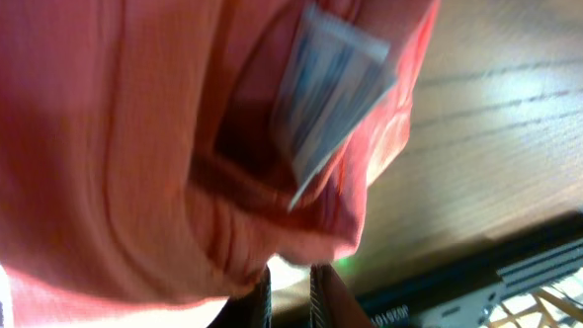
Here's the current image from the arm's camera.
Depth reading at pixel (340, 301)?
Approximately 6.6 cm.

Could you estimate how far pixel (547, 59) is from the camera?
About 16.2 cm.

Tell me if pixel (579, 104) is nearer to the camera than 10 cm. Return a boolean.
False

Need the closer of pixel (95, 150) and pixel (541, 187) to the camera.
Pixel (95, 150) is nearer.

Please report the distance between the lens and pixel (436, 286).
About 24.5 cm.

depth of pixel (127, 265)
It's 8.8 cm away.

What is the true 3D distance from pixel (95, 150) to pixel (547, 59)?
Roughly 20.3 cm in a straight line.

